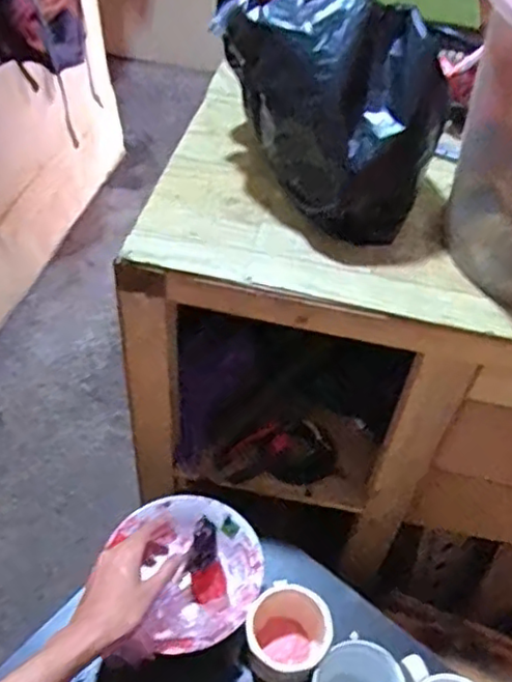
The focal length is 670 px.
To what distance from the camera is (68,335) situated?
1.829m

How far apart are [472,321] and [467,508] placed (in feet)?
1.029

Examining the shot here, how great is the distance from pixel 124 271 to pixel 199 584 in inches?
12.89

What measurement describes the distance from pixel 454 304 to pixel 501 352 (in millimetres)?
59

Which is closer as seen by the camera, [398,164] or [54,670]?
[54,670]

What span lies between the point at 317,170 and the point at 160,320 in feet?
0.662

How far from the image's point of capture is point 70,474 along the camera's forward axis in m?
1.589

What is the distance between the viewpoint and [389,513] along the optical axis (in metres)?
0.826

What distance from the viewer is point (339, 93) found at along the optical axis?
575 mm

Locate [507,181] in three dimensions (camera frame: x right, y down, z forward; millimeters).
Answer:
(202, -128, 531)

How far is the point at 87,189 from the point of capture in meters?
2.222

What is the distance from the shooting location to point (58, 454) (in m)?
1.618

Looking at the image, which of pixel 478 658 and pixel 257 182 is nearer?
pixel 257 182

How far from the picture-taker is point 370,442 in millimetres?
862

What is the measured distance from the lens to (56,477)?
158.4cm

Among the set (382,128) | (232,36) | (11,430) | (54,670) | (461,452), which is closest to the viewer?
(54,670)

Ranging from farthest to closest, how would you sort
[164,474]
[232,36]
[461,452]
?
[164,474] > [461,452] > [232,36]

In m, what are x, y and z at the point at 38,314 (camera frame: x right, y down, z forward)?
(-0.592, -0.071, 1.876)

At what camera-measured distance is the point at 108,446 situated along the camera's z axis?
1.615 m

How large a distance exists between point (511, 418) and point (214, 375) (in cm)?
34.9

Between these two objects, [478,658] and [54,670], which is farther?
[478,658]

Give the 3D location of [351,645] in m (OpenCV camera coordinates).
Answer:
(0.089, 0.283, 0.609)

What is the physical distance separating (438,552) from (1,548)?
1017mm
